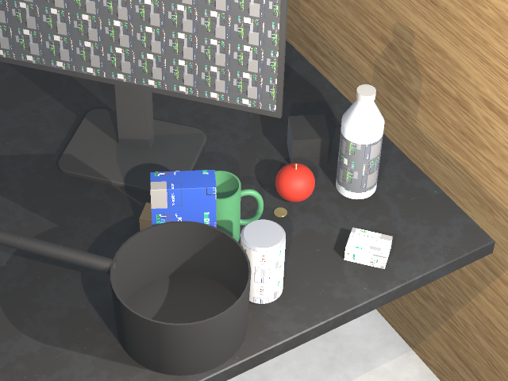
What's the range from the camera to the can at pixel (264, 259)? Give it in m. 1.80 metres.
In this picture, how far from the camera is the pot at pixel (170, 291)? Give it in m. 1.89 metres.
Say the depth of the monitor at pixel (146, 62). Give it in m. 1.96 metres.
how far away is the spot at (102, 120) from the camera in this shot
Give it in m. 2.16 metres.
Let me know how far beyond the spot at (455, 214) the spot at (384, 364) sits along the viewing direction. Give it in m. 0.69 metres.
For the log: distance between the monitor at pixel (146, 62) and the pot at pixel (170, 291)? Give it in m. 0.37 metres.
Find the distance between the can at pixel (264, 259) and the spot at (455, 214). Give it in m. 0.39 metres.
